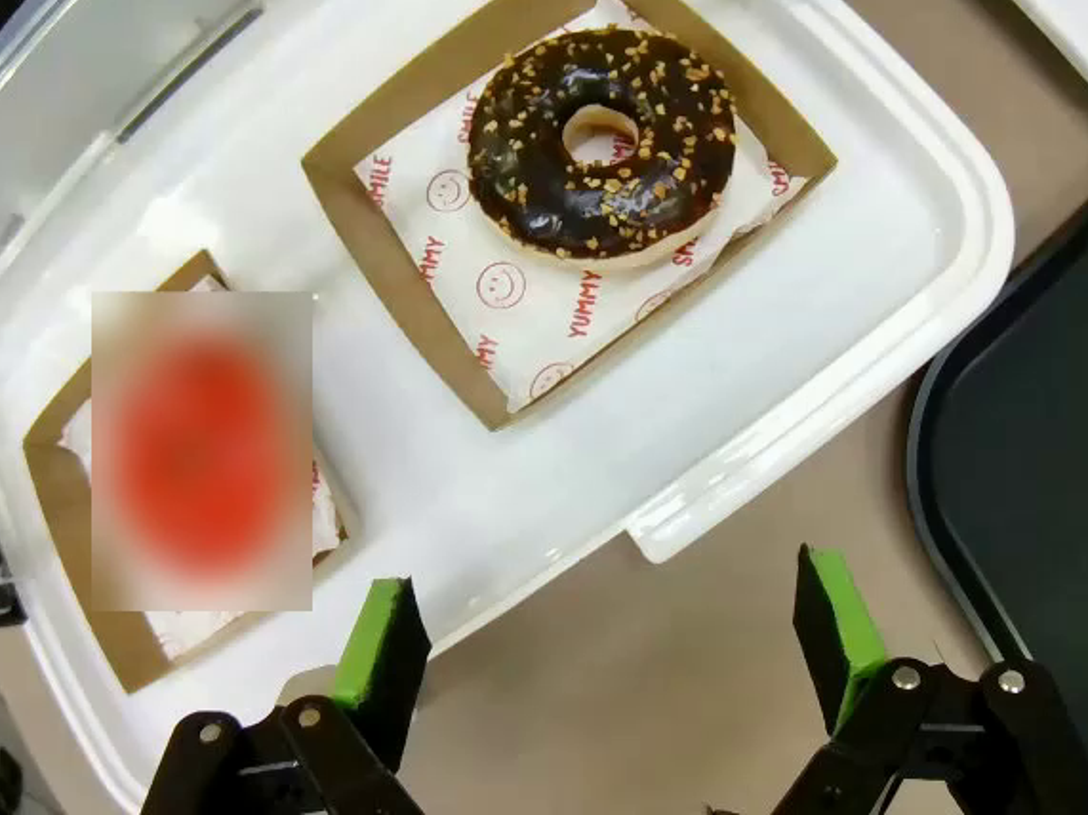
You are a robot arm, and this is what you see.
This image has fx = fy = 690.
> gripper aperture needed for the chocolate-glazed donut? Give it in mm. Tell me briefly.
roughly 87 mm
> distance camera the chocolate-glazed donut
Give it in mm. Tell me briefly.
Somewhere near 211 mm.
> What distance separates the chocolate-glazed donut at pixel (597, 216) from the black tray at pixel (1033, 429)? Give it in mm. Tell me briefly.
That's roughly 177 mm.
> How far away from the viewer does the white tray at pixel (885, 263) sit? Give it in mm. Tell me briefly.
Maybe 221 mm.
